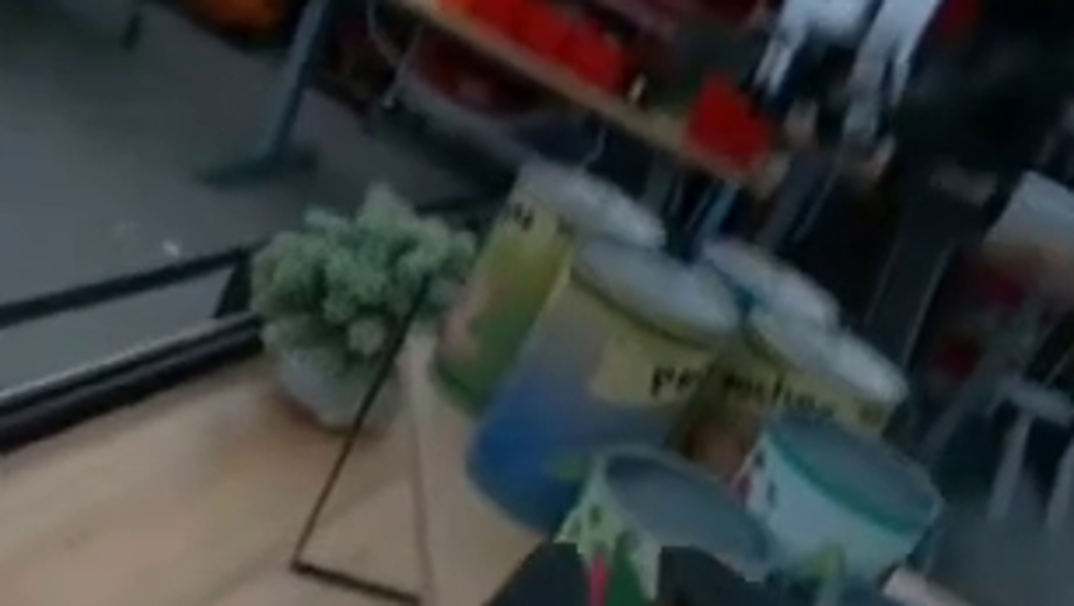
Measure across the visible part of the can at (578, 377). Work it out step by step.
Real span ≈ 6.1 cm
Endpoints: (525, 347), (671, 430)
Span in the image = √((671 - 525)² + (430 - 347)²) = 168 px
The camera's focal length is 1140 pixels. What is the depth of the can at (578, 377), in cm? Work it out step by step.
Distance from the camera = focal length × real span / span in the image = 1140 × 6.1 / 168 = 41.4 cm
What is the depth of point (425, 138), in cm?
510.2
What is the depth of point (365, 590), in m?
0.606
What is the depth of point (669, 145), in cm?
323.2
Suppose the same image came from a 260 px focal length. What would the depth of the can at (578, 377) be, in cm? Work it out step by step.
Distance from the camera = focal length × real span / span in the image = 260 × 6.1 / 168 = 9.4 cm
